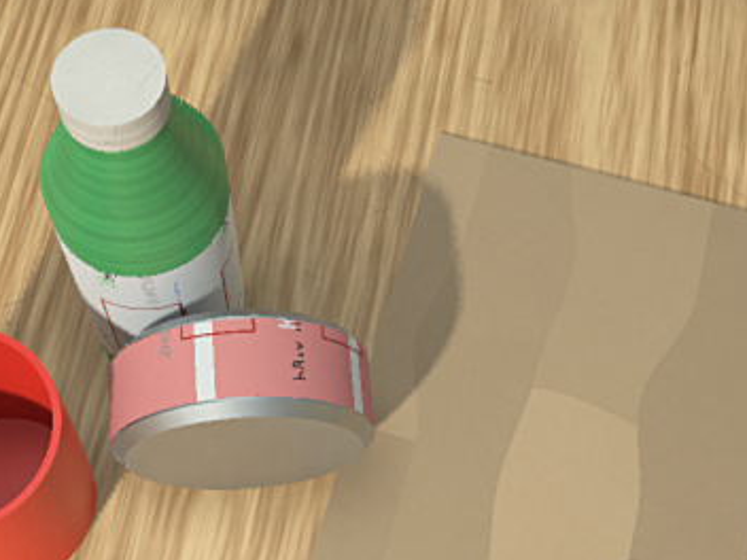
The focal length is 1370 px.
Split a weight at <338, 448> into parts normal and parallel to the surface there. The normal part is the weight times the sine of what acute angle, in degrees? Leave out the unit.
0
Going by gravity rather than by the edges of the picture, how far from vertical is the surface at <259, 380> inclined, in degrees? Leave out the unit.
80
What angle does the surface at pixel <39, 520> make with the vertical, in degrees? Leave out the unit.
1
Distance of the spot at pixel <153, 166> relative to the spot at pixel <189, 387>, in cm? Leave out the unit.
7.0
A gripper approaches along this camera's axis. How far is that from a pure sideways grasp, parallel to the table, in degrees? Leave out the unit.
65
